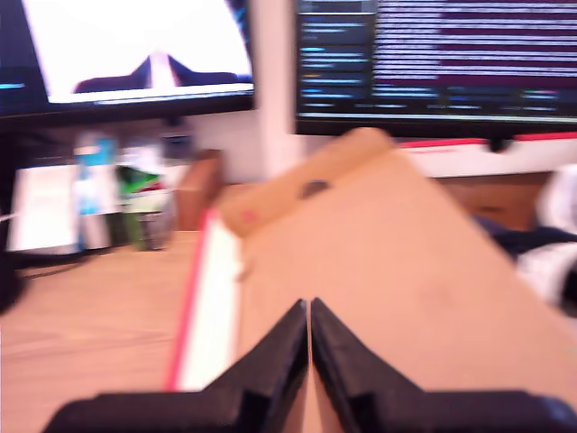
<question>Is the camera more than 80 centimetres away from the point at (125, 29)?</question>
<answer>No</answer>
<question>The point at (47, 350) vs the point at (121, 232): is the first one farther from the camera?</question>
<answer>No</answer>
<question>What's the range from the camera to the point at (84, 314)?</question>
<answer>36.6 centimetres</answer>
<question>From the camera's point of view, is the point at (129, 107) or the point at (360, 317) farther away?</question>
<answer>The point at (129, 107)</answer>
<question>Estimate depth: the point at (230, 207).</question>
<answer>45.6 centimetres</answer>
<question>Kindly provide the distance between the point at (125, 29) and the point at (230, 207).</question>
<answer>24.4 centimetres</answer>
